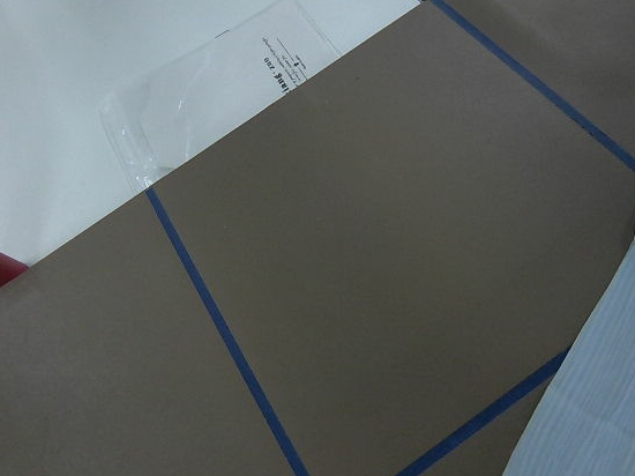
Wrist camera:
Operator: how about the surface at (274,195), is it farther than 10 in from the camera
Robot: Yes.
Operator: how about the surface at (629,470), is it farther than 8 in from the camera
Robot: Yes.
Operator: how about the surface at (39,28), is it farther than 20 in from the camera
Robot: Yes.
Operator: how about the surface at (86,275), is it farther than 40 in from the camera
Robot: No.
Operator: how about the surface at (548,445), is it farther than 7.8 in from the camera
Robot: Yes.
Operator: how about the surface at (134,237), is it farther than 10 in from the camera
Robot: Yes.
